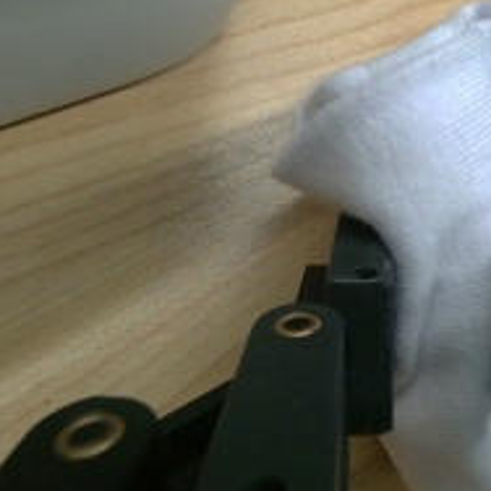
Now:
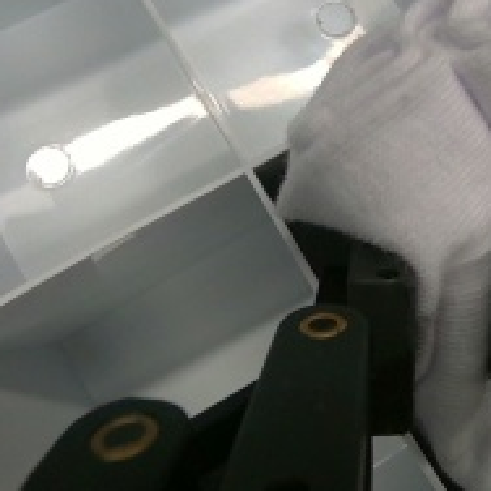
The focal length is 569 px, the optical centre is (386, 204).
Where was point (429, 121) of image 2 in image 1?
moved
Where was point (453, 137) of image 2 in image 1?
moved
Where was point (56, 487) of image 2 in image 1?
on the gripper
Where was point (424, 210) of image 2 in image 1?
moved
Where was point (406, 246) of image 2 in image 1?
moved
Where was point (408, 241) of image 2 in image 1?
moved
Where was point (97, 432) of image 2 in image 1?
on the gripper
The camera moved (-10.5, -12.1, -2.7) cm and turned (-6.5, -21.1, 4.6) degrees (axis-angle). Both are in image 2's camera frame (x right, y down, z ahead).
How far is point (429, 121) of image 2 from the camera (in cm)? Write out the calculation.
Match in image 1: it moved, so can't triangulate
Depth by eye ~ 8.7 cm
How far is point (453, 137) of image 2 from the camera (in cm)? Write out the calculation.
Match in image 1: it moved, so can't triangulate
Depth by eye ~ 8.7 cm
